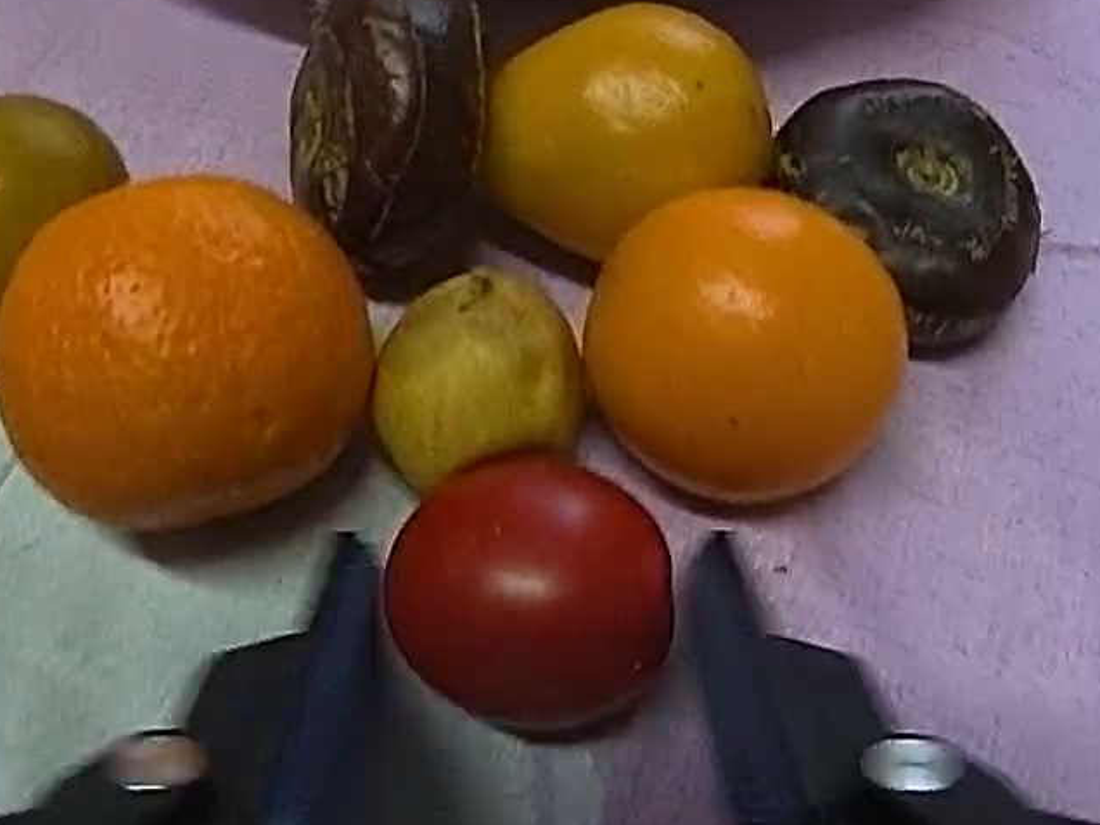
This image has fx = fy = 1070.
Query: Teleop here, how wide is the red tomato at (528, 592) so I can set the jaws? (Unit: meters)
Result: 0.032 m
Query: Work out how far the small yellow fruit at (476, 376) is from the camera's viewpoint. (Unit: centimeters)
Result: 11.8 cm
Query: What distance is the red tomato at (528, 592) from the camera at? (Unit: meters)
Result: 0.103 m
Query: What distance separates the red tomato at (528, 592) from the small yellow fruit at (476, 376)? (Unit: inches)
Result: 1.0 in
